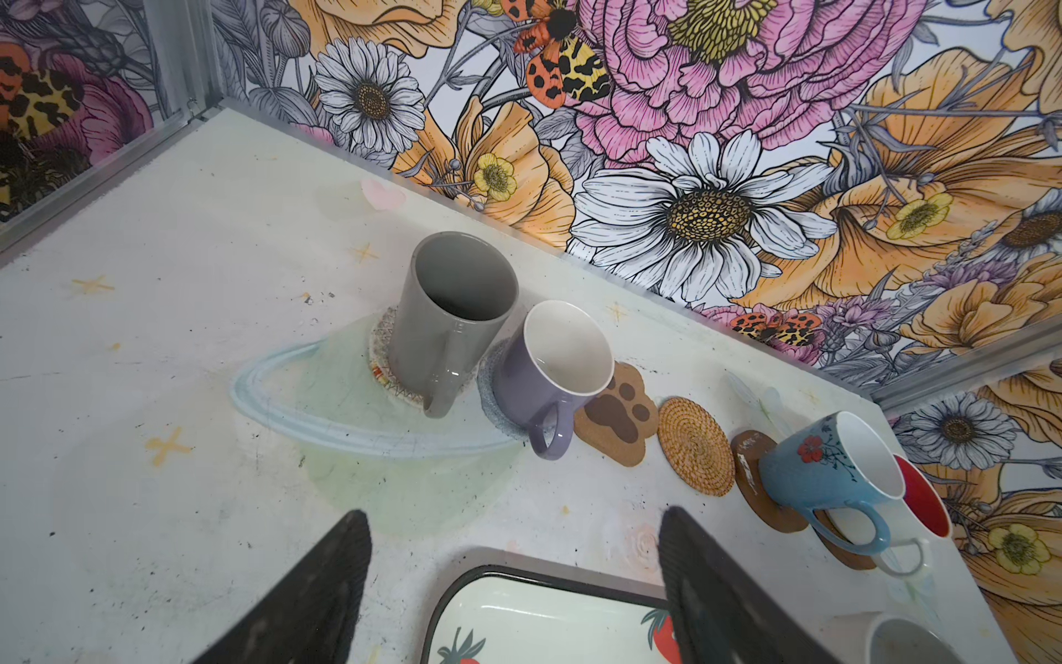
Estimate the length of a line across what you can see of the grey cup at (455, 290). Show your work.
True size ≈ 13.0 cm
Opposite edges: (399, 381), (486, 242)
Size in the image = √((486 − 399)² + (381 − 242)²) = 164 px
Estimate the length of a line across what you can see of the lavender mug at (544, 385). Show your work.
True size ≈ 11.3 cm
Opposite edges: (519, 425), (589, 316)
Size in the image = √((589 − 519)² + (425 − 316)²) = 130 px
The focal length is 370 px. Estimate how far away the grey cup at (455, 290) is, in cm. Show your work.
Distance from the camera = focal length × true size / size in the image = 370 × 13.0 / 164 = 29.3 cm
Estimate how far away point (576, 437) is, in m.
0.378
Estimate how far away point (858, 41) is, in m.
0.360
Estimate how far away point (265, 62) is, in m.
0.434
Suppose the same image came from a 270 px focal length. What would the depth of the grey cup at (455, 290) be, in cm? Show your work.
Distance from the camera = focal length × true size / size in the image = 270 × 13.0 / 164 = 21.4 cm
